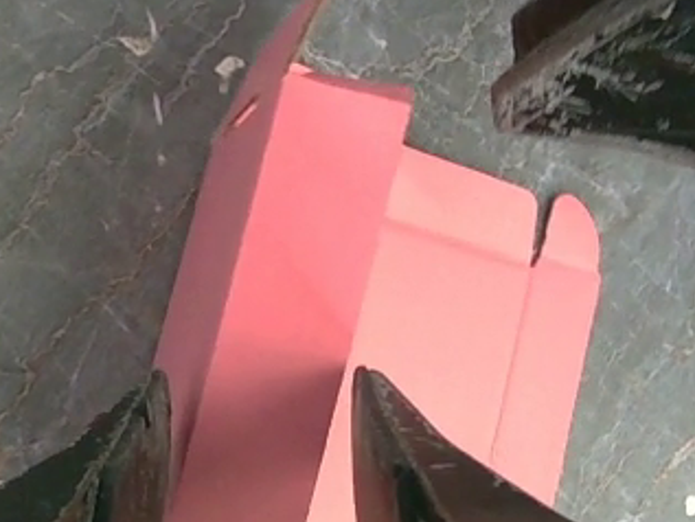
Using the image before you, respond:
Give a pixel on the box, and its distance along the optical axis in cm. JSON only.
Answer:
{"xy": [457, 321], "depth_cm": 25.6}

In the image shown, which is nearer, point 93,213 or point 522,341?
point 93,213

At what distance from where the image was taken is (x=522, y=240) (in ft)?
0.873

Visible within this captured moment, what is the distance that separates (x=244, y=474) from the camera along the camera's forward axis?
14.1cm

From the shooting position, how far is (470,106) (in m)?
0.261

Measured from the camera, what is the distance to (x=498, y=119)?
7.78 inches

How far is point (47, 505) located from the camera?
8.5cm

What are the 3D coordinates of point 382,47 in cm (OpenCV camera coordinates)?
(1.0, -6.1, 25.0)

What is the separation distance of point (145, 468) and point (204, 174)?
0.124 m

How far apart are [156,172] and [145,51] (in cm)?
3.2

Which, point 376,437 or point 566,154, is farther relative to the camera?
point 566,154

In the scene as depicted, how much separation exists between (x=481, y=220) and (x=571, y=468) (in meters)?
0.082

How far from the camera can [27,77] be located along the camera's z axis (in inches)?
8.28

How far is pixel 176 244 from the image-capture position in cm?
22.4

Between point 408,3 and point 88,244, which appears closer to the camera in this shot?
point 88,244

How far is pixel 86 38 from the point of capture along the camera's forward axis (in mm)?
217

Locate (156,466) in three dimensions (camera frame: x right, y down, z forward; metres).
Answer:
(-0.028, 0.030, 0.122)

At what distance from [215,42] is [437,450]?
6.10 inches
